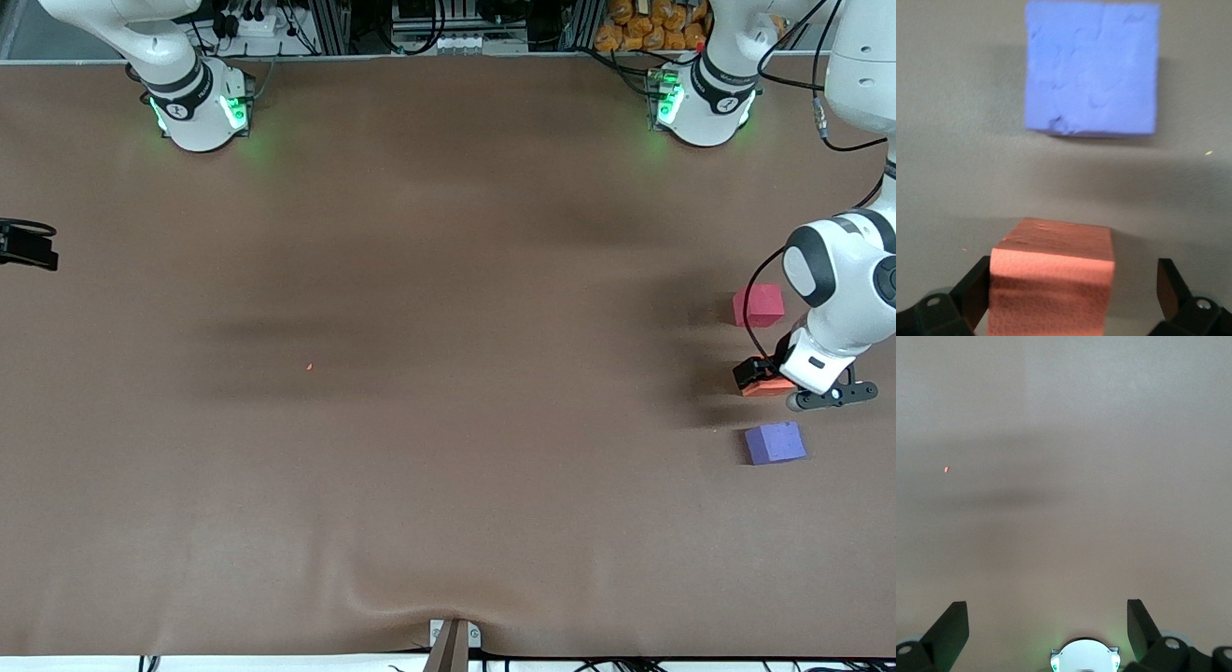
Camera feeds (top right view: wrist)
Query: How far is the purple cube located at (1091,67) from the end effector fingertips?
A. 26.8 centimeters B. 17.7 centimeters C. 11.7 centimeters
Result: C
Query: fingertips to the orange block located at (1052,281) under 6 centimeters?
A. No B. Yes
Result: B
